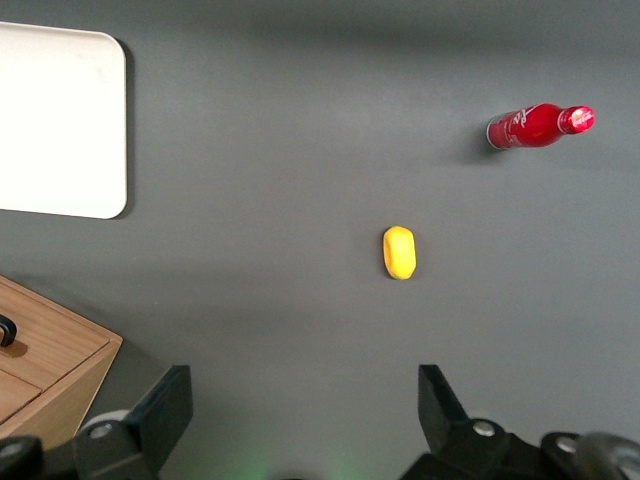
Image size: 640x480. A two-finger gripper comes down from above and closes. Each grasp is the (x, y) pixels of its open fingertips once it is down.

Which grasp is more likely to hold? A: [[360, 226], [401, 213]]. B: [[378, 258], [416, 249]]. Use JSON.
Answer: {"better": "B", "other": "misses"}

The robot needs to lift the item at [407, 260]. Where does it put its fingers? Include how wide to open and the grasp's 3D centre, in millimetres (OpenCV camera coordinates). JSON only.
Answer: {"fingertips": [[377, 254], [418, 248]], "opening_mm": 64, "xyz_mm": [112, 17, 590]}

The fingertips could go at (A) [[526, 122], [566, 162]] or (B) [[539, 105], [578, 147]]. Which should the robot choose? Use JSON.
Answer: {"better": "B", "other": "slips"}

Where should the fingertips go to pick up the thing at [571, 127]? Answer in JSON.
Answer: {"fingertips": [[555, 101], [558, 146]]}

